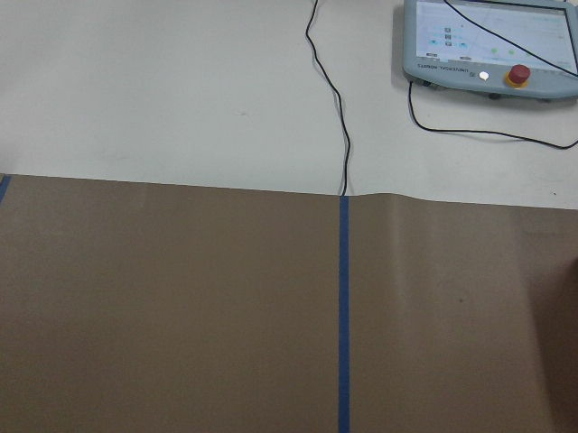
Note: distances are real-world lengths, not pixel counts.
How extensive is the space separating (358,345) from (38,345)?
31.6cm

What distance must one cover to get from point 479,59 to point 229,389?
62.9 cm

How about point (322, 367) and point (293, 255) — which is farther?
point (293, 255)

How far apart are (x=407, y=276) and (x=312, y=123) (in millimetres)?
325

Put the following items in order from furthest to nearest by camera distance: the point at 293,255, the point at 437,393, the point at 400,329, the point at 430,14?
the point at 430,14 → the point at 293,255 → the point at 400,329 → the point at 437,393

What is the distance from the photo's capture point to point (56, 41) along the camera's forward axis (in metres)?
0.752

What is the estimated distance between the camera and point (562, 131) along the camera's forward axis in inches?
26.00

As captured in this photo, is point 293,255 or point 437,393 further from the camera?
point 293,255

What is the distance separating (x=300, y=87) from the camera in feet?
2.313

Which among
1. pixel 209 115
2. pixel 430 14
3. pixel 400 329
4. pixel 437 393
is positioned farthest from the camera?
pixel 430 14

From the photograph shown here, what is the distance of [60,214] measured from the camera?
0.478 m

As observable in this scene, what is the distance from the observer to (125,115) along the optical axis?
26.53 inches

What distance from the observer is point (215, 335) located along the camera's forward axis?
41.7cm

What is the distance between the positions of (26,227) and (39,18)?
526mm

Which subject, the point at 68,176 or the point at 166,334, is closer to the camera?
the point at 166,334

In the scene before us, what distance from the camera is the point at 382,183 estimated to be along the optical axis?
24.46 inches

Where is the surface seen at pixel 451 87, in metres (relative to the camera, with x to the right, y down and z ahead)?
(0.258, -0.211, 0.671)

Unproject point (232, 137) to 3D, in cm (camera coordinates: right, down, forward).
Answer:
(-8.9, -12.8, 65.8)

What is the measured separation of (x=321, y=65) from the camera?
727 millimetres

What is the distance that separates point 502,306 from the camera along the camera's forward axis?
1.410 ft

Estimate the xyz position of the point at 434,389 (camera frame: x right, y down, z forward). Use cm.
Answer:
(13.7, 16.1, 39.5)

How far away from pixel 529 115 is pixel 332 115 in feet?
1.039

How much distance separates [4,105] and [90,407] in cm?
54.8
